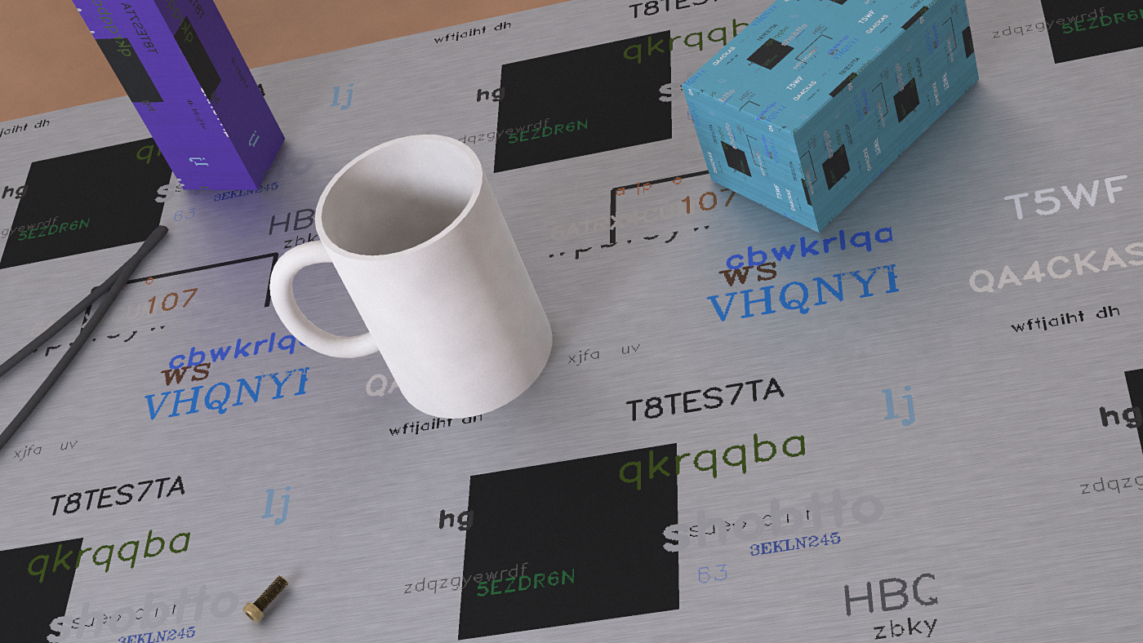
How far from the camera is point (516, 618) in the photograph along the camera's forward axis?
2.626ft

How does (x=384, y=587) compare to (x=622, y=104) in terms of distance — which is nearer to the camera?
(x=384, y=587)

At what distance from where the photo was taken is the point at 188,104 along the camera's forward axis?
0.998 m

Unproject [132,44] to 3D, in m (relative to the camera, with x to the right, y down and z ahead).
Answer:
(-0.221, -0.139, 0.975)

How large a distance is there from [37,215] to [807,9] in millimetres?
450

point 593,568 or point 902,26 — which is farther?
point 902,26

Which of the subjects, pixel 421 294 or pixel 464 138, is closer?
pixel 421 294

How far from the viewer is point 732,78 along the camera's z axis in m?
0.891

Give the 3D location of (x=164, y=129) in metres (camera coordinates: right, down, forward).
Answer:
(-0.214, -0.101, 1.020)

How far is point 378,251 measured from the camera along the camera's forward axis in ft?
2.918

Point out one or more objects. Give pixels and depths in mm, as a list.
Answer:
- mug (433,293): 826 mm
- box (827,98): 864 mm

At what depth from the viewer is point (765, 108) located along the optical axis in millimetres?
871

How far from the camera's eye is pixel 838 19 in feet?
2.947

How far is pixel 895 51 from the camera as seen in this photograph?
882 millimetres

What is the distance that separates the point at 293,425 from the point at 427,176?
0.137 m

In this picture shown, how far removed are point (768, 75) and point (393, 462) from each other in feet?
0.806

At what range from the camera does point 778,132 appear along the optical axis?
863 mm

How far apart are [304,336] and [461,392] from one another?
0.078 meters
